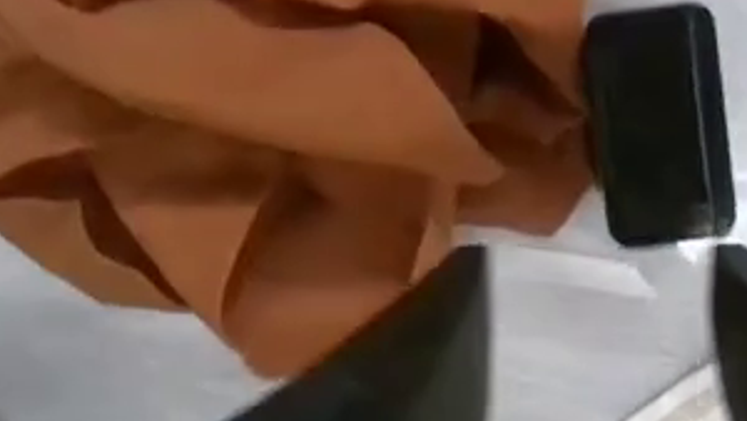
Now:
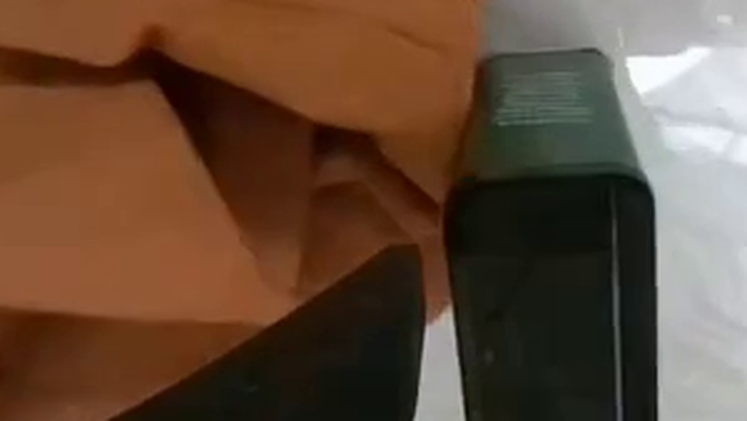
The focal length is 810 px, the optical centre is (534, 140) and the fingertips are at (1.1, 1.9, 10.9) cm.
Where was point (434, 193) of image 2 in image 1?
[561, 85]
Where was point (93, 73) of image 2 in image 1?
[338, 18]
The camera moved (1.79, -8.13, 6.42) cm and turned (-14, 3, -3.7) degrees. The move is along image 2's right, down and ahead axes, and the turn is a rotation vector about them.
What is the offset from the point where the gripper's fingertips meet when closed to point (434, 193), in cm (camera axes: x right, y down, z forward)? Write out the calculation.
Match in image 1: (561, 85)
Lens distortion: small
With the camera's turn undone = (561, 85) rotated by (14, -3, 3.7) degrees = (529, -121)
Parallax in y = -121 − 193 = -314 px
Pixels from centre = -121 − 140 = -261 px
Depth = (focal length × move down − pixels from centre × move ahead) ÷ parallax = (810 × (-8.13) − (-261) × 6.42) ÷ (-314) = (-6585.3 − (-1675.62)) ÷ (-314) = -4909.68 ÷ (-314) = 15.6 cm
Right of the camera = (x − centre x) × depth ÷ focal length = (434 − 534) × 15.6 ÷ 810 = -1.9 cm
Down from the camera = (y − centre y) × depth ÷ focal length = (193 − 140) × 15.6 ÷ 810 = 1.0 cm
Offset = (right, down, depth) − fingertips = (-1.9, 1.0, 15.6) − (1.1, 1.9, 10.9) = (-3.0, -0.9, 4.7) cm
Is that point where the fingertips would close? no
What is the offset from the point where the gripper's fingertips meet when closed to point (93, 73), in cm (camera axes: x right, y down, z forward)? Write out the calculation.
Match in image 1: (338, 18)
Lens distortion: small
With the camera's turn undone = (338, 18) rotated by (14, -3, 3.7) degrees = (292, -216)
Parallax in y = -216 − 73 = -289 px
Pixels from centre = -216 − 140 = -356 px
Depth = (focal length × move down − pixels from centre × move ahead) ÷ parallax = (810 × (-8.13) − (-356) × 6.42) ÷ (-289) = (-6585.3 − (-2285.52)) ÷ (-289) = -4299.78 ÷ (-289) = 14.9 cm
Right of the camera = (x − centre x) × depth ÷ focal length = (93 − 534) × 14.9 ÷ 810 = -8.1 cm
Down from the camera = (y − centre y) × depth ÷ focal length = (73 − 140) × 14.9 ÷ 810 = -1.2 cm
Offset = (right, down, depth) − fingertips = (-8.1, -1.2, 14.9) − (1.1, 1.9, 10.9) = (-9.2, -3.1, 4.0) cm
Is that point where the fingertips would close? no
